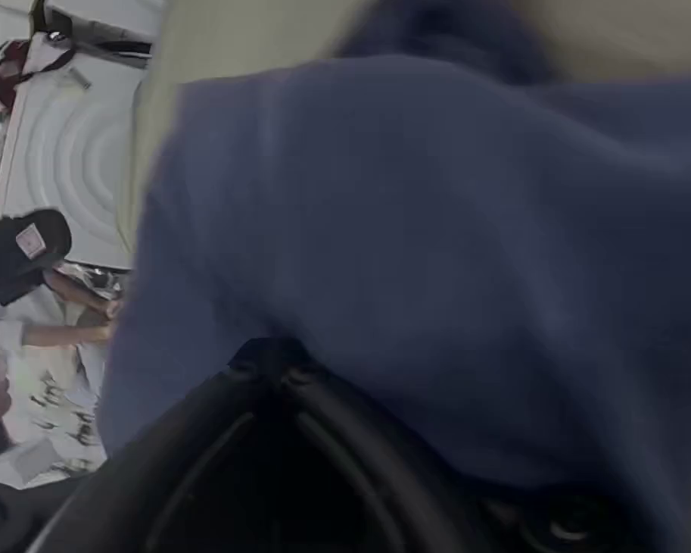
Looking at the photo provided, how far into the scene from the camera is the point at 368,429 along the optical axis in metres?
0.076

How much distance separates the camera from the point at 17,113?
0.824 m

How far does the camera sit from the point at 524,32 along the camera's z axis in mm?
81

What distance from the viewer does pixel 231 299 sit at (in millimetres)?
113

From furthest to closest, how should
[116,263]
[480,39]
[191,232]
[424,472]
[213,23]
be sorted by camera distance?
[116,263], [213,23], [191,232], [480,39], [424,472]

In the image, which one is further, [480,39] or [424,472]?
[480,39]

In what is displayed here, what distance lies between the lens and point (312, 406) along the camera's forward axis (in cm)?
8.4

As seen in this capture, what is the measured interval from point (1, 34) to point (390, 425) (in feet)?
7.340

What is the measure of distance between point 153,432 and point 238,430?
0.051 feet

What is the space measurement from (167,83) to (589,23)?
0.579 metres

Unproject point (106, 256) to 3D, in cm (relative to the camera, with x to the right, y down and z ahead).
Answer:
(-64.2, -2.7, 105.3)

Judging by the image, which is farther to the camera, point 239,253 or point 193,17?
point 193,17

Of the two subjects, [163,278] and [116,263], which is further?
[116,263]

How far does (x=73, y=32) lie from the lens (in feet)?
2.948

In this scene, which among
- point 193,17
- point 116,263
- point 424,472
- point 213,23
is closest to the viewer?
point 424,472

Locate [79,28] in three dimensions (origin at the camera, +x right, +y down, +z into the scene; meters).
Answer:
(-0.746, -0.660, 0.895)

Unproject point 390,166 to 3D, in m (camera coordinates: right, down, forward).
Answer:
(0.010, -0.022, 0.086)

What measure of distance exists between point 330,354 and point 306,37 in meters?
0.145

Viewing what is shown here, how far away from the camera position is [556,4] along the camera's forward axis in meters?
0.073

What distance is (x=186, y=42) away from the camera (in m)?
0.448

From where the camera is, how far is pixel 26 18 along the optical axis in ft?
4.356

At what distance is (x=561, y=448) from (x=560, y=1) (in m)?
0.088

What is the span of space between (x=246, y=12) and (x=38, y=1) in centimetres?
128.8
